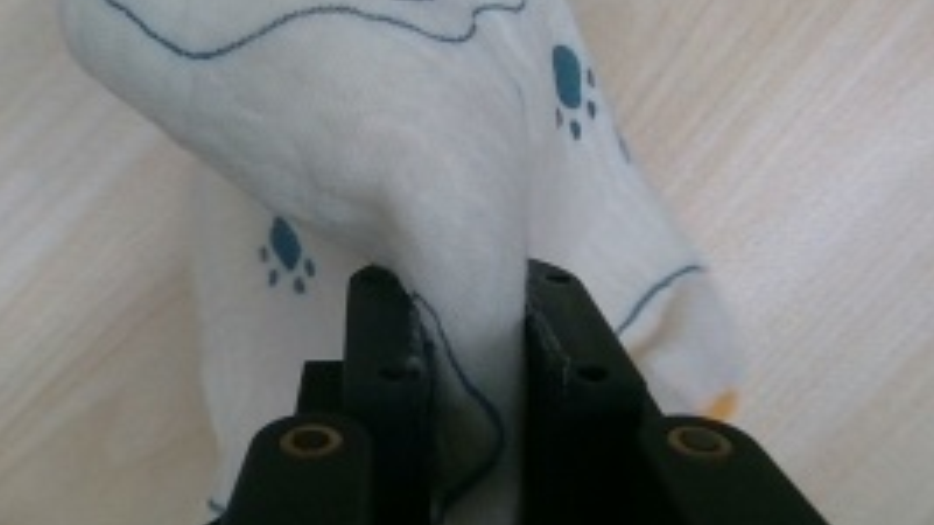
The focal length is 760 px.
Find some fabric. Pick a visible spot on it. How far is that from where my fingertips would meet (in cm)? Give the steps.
Where the fingertips would meet: pixel (456, 323), depth ≈ 11.4 cm
Fabric: pixel (358, 131), depth ≈ 9.2 cm
Forward = object depth − fingertip depth = 9.2 − 11.4 = -2.2 cm
Right of the fingertips ≈ -1.4 cm
Down from the fingertips ≈ -2.5 cm
Straight-line distance = √(forward² + right² + down²) = √((-2.2)² + (-1.4)² + (-2.5)²) = 3.6 cm
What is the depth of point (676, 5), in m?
0.162
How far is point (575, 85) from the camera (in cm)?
14.2
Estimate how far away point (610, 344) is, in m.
0.085
